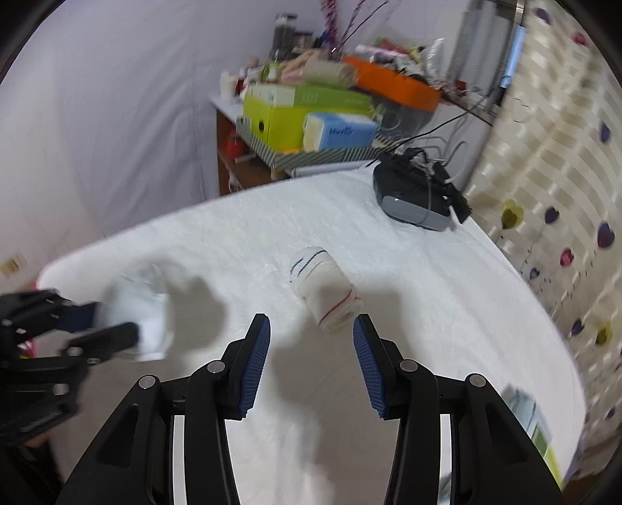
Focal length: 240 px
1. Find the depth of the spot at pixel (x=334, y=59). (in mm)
The camera is 586 mm from the spot at pixel (x=334, y=59).
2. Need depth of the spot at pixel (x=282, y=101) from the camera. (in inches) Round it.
Maybe 14 in.
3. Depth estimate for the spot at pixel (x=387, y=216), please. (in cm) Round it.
Its depth is about 35 cm.
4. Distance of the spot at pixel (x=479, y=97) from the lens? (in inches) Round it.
It's 17 in away.
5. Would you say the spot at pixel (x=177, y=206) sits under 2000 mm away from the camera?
yes
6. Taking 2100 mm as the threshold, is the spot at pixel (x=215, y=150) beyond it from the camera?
no
